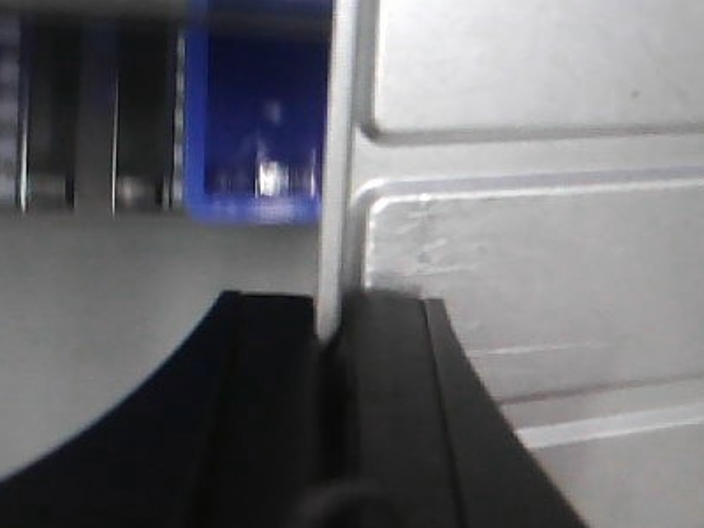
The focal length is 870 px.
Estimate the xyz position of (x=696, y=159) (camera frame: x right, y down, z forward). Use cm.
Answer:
(5.7, -1.8, 14.7)

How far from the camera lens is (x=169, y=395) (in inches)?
3.64

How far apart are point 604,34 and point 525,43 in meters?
0.014

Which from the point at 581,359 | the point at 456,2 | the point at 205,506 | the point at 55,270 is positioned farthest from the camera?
the point at 55,270

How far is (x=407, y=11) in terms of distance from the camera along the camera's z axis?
0.123 metres

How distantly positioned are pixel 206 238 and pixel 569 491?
899 mm

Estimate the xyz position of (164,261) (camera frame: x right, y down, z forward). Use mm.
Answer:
(-223, -3, 1030)

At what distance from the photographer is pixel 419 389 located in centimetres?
9.8

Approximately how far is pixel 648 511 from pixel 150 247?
0.899 meters

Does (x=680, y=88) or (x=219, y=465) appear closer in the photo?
(x=219, y=465)

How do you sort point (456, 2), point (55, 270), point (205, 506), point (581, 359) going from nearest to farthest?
point (205, 506)
point (456, 2)
point (581, 359)
point (55, 270)

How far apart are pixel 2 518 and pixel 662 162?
11.6cm

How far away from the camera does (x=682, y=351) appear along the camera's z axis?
159 millimetres

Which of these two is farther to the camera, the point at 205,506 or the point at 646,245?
the point at 646,245

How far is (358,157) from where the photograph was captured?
12.7 centimetres

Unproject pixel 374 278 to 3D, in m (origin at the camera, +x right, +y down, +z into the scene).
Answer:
(0.003, 0.002, 0.134)

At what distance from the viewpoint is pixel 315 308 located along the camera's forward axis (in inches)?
4.66

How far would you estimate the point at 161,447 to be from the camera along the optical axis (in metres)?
0.082

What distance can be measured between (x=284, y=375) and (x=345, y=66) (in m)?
0.045

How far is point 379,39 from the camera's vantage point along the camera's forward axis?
0.404 feet

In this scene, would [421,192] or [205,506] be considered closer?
[205,506]

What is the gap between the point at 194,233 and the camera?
1033 millimetres

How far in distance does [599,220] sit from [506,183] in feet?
0.061
